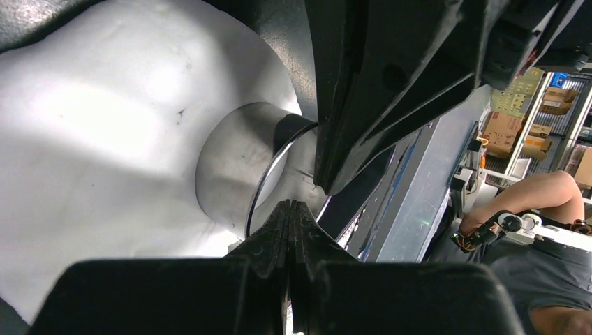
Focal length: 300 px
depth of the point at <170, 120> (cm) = 10.6
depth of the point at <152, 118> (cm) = 10.0
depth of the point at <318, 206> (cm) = 17.6
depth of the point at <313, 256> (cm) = 7.9
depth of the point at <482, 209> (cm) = 95.9
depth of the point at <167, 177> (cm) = 11.8
